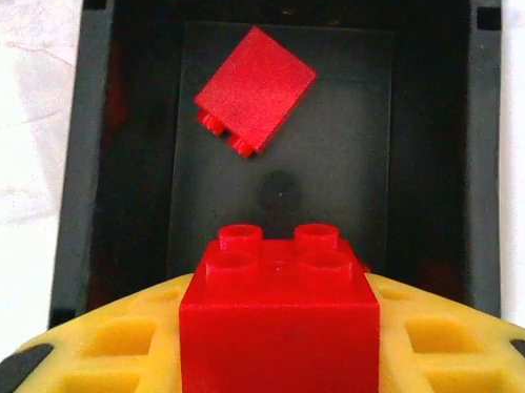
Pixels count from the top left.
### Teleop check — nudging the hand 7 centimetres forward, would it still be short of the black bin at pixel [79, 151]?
No.

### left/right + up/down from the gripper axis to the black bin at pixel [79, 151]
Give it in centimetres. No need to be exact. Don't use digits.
Left five centimetres; up two centimetres.

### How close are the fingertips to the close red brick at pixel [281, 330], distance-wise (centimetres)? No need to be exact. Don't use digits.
Three centimetres.

